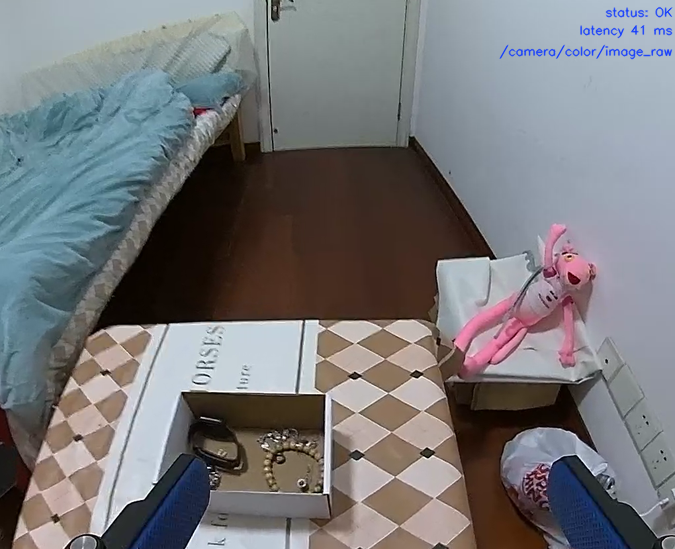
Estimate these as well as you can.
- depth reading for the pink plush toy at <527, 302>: 0.9 m.
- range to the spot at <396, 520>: 0.4 m.
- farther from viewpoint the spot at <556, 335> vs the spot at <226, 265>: The spot at <226, 265>.
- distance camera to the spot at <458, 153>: 1.7 m.
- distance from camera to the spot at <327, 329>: 0.6 m.
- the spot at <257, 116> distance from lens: 2.4 m.
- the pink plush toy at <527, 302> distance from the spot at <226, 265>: 1.1 m.
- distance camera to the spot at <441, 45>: 1.8 m.
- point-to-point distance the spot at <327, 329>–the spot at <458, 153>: 1.4 m.
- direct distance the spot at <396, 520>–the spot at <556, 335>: 0.7 m.
